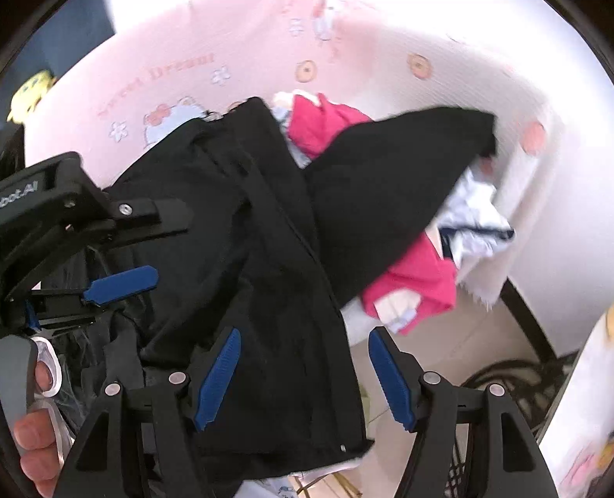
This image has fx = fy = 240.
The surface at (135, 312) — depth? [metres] 0.292
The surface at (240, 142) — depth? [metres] 0.389
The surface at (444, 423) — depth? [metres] 0.046
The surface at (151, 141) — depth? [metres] 0.470
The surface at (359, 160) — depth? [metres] 0.295
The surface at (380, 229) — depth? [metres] 0.258
